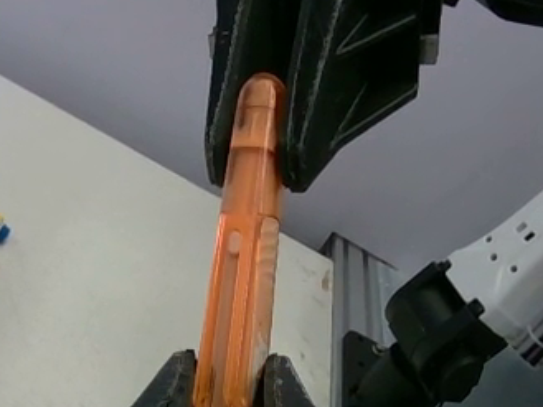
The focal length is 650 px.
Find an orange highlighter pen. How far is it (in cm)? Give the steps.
Position in the image: (235, 346)
Endpoints: (214, 250), (277, 257)
Size in the image = √((277 − 214)² + (257 − 250)²) = 63 px
Physical size ≈ 1.4 cm
Distance from the camera = focal length × physical size ÷ size in the image = 650 × 1.4 ÷ 63 = 14.4 cm
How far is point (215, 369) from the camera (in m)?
0.133
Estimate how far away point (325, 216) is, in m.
0.820
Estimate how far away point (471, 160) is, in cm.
76.6
